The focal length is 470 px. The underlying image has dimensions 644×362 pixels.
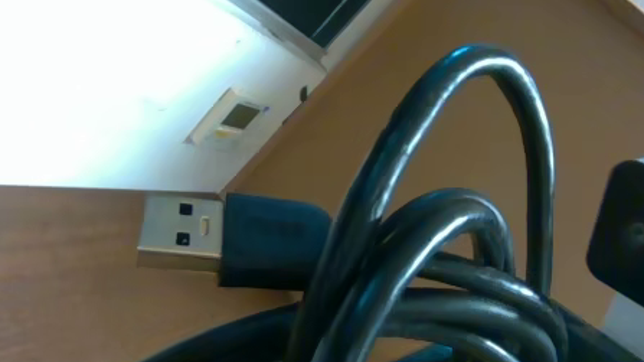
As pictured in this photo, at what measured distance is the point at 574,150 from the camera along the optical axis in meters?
0.820

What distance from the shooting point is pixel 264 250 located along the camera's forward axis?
0.101 m

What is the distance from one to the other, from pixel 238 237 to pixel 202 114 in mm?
746

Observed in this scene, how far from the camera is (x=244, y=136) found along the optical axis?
0.955 metres

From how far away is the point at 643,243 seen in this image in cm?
14.5

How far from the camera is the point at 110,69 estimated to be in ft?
1.988

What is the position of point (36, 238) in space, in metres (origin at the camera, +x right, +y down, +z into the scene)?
(-0.381, 0.077, 0.606)

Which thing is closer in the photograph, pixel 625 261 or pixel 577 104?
pixel 625 261

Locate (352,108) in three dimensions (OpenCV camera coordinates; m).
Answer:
(0.062, -0.149, 0.989)

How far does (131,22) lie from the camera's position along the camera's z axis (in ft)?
1.874

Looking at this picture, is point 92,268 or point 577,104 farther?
point 577,104

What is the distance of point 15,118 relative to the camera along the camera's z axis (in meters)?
0.563

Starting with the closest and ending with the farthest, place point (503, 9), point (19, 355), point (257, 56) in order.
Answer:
point (19, 355)
point (257, 56)
point (503, 9)

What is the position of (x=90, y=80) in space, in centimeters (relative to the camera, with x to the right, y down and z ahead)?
(-29.8, -12.9, 59.5)

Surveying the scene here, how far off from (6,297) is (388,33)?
80.1 centimetres

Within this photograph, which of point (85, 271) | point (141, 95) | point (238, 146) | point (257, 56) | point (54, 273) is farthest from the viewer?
point (238, 146)

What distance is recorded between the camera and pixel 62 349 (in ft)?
1.698

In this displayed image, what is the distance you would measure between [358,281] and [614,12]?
3.060 feet

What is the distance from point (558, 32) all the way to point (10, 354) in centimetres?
94.1

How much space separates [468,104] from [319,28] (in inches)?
14.17

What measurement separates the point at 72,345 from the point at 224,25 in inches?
18.50

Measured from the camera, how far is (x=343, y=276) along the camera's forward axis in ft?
0.253

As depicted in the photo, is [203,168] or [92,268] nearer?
[92,268]
